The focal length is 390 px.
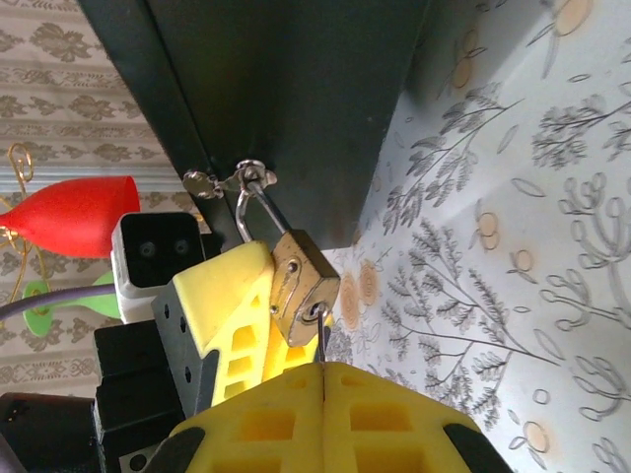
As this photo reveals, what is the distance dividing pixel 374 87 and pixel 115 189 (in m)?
0.33

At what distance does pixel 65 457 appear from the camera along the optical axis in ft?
0.61

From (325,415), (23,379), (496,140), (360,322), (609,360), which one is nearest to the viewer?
(325,415)

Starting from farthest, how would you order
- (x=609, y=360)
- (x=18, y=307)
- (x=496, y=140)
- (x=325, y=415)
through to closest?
(x=18, y=307)
(x=496, y=140)
(x=609, y=360)
(x=325, y=415)

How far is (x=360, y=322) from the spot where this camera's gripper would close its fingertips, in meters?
0.17

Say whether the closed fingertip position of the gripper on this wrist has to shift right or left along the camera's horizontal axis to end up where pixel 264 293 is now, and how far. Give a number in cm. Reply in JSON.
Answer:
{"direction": "left", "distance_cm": 1.9}

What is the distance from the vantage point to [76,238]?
1.189 feet

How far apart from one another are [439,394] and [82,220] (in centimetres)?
34.2

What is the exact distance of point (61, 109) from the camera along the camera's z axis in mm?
648

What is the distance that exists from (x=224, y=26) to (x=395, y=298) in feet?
0.52

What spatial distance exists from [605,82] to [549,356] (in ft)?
0.25

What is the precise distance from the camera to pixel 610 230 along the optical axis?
94 millimetres

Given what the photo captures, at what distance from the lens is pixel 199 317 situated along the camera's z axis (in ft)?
0.42

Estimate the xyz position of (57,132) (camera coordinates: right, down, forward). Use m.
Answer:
(-0.481, -0.191, 0.702)

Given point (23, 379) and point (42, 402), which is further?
point (23, 379)

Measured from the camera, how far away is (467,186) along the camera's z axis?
14.8cm

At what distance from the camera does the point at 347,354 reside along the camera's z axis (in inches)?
11.51

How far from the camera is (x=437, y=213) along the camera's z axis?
0.554ft

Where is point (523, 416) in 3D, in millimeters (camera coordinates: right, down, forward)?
(67, 59, 124)

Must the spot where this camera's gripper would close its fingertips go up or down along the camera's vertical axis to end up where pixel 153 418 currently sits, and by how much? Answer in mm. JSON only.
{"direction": "down", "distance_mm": 38}

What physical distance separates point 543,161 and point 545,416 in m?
0.08

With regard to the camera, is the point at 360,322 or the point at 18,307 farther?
the point at 360,322

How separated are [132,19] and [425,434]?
0.345 feet

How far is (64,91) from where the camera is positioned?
61.0 centimetres

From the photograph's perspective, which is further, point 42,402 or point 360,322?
point 360,322

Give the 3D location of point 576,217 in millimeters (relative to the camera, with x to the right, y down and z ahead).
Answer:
(70, -5, 103)

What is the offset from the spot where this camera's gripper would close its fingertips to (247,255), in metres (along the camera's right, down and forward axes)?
(-0.025, -0.029, 0.039)
